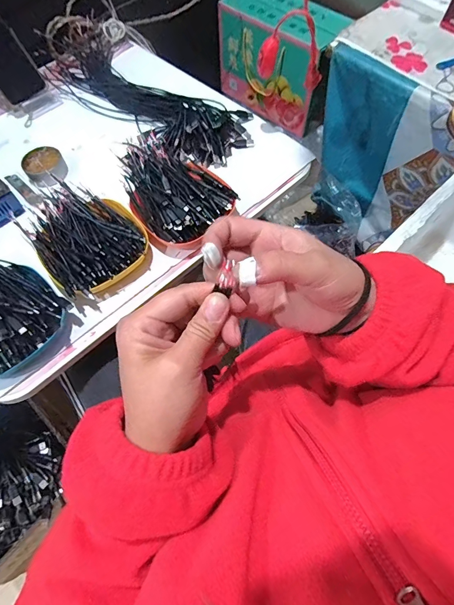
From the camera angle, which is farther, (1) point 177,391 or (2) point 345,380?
(2) point 345,380

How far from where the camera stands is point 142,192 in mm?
504

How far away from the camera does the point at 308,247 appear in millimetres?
257

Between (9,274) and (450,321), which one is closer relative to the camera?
(450,321)

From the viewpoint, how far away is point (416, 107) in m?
0.64

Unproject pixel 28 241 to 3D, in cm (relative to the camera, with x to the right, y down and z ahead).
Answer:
(-27.3, -8.4, 48.8)

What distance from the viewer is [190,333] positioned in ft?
0.76

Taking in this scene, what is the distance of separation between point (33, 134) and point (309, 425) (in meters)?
0.67

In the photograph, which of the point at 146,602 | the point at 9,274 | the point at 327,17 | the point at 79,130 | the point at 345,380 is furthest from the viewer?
the point at 327,17

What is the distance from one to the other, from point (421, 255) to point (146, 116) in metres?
0.64

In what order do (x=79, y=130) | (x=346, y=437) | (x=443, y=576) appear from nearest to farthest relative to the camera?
(x=443, y=576) → (x=346, y=437) → (x=79, y=130)

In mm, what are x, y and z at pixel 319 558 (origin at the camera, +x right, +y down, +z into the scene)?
(50, 139, 193)

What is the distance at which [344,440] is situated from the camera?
26.2 centimetres

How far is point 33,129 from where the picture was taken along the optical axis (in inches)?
25.30

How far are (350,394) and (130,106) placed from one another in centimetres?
62.1

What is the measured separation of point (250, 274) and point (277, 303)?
0.07m

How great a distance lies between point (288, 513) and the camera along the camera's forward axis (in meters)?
0.23

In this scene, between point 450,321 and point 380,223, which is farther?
point 380,223

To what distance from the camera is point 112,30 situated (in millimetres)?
736

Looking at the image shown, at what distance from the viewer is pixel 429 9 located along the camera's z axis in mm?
710

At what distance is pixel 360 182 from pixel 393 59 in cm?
26.9

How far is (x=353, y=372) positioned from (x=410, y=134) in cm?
61.0

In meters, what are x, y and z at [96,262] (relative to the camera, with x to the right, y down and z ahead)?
(-0.167, -0.051, 0.454)
